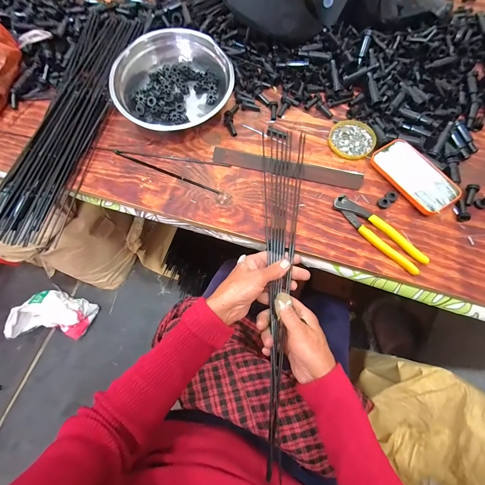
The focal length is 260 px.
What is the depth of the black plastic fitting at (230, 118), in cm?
52.2
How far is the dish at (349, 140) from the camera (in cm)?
49.9
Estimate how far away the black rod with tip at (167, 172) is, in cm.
48.2
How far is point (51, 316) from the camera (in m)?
0.991
